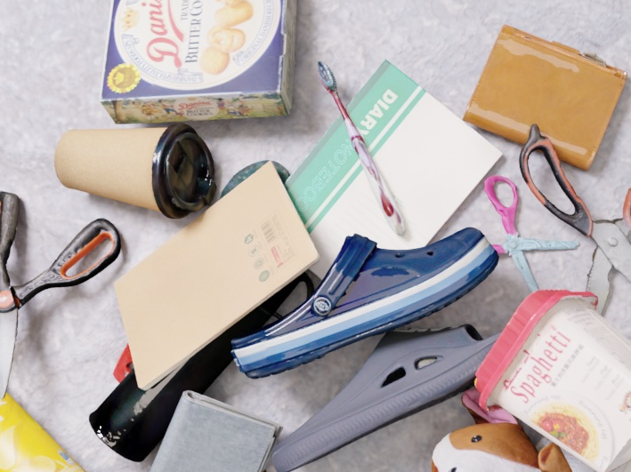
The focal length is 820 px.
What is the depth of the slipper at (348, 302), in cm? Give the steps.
Edges: (231, 349), (494, 248)
Physical size across the view ≈ 25.5 cm
Size in the image = √((494 - 231)² + (349 - 248)²) = 282 px
Distance = focal length · physical size / size in the image = 820 · 25.5 / 282 = 74.1 cm
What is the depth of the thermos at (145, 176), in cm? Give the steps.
Edges: (56, 174), (215, 164)
Physical size across the view ≈ 15.7 cm
Size in the image = √((215 - 56)² + (174 - 164)²) = 159 px
Distance = focal length · physical size / size in the image = 820 · 15.7 / 159 = 81.0 cm
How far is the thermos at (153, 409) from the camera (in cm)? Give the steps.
Edges: (121, 456), (308, 272)
Physical size across the view ≈ 25.3 cm
Size in the image = √((308 - 121)² + (456 - 272)²) = 262 px
Distance = focal length · physical size / size in the image = 820 · 25.3 / 262 = 79.2 cm
